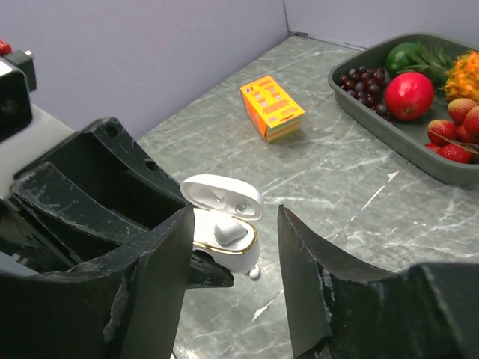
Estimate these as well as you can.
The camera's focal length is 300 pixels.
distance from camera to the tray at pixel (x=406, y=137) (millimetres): 442
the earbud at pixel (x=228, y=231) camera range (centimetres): 16
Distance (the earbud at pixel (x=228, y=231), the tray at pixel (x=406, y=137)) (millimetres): 393
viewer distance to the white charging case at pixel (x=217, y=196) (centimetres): 17
